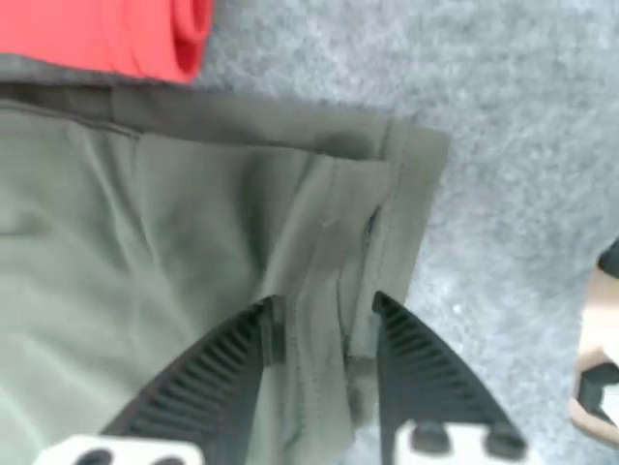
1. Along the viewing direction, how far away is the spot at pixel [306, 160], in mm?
Roughly 132 mm
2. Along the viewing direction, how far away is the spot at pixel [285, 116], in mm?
Roughly 137 mm
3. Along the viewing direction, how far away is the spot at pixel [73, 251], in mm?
Roughly 140 mm
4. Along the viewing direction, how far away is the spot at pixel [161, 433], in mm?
Roughly 80 mm
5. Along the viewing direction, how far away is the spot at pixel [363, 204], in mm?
Roughly 133 mm
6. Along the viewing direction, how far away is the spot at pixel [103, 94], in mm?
Roughly 134 mm
